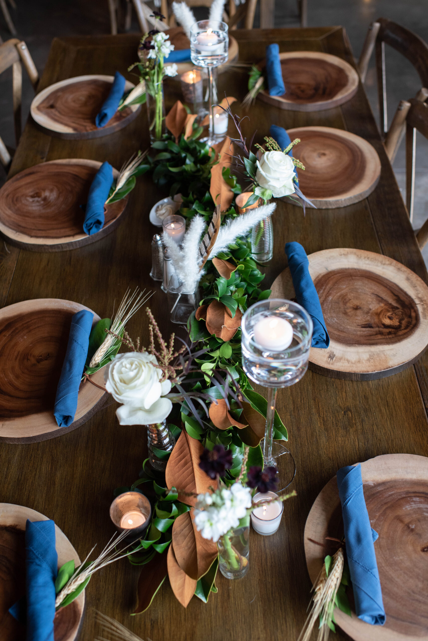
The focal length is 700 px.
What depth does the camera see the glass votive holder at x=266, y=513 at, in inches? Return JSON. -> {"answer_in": 44.7}
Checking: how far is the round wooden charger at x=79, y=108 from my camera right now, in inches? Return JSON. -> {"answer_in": 81.2}
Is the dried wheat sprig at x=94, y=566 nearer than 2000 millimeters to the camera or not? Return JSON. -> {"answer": true}
